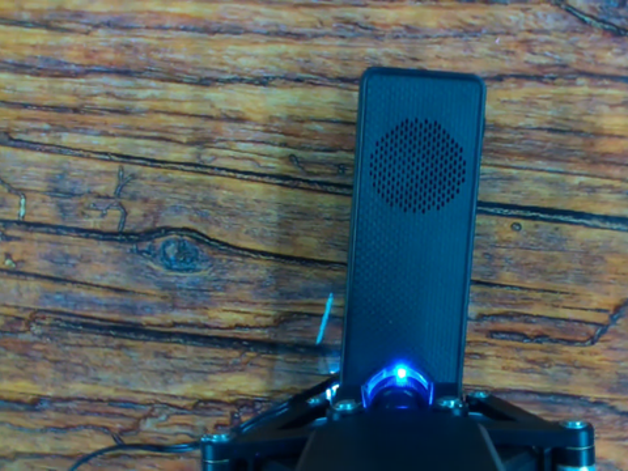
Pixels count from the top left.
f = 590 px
Where along the depth axis is the speaker, counting from the camera? Answer in millimeters.
273 mm
How long is the speaker physically? Answer in millimeters.
138 mm
How broad is the speaker? Answer in millimeters.
57 mm
